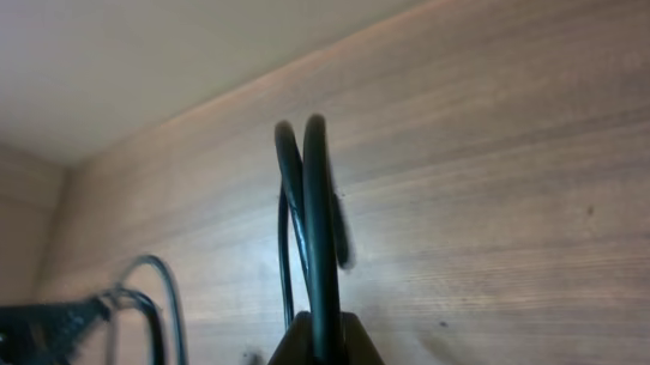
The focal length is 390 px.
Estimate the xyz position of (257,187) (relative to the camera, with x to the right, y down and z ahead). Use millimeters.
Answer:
(-96, 7, 558)

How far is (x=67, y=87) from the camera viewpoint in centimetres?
66.9

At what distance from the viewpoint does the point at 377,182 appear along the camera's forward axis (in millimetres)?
450

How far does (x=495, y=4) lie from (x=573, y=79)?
5.30 inches

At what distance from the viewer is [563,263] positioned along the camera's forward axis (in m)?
0.322

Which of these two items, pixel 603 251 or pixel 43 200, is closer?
pixel 603 251

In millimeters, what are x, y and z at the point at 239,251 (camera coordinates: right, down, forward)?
(-118, 96, 536)

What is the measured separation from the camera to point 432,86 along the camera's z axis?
17.76 inches

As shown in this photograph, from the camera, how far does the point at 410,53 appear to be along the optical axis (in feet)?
1.586

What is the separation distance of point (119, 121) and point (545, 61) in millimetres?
731

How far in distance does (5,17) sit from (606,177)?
0.729m

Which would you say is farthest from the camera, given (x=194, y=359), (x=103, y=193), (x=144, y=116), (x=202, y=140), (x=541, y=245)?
(x=103, y=193)

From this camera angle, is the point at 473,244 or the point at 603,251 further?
the point at 473,244

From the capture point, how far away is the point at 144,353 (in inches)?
22.69

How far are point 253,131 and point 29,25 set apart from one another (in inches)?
13.10

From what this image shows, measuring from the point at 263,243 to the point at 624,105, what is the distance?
0.417 metres

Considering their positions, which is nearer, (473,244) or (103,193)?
(473,244)

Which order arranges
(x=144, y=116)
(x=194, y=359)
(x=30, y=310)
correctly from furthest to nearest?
(x=144, y=116) > (x=194, y=359) > (x=30, y=310)

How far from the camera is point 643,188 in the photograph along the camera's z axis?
30.9 centimetres

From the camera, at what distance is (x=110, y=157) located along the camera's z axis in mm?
845

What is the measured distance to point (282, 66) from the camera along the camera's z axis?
614 millimetres

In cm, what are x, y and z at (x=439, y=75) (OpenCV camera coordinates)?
(13.3, -12.3, 44.9)

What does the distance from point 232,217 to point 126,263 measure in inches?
10.13
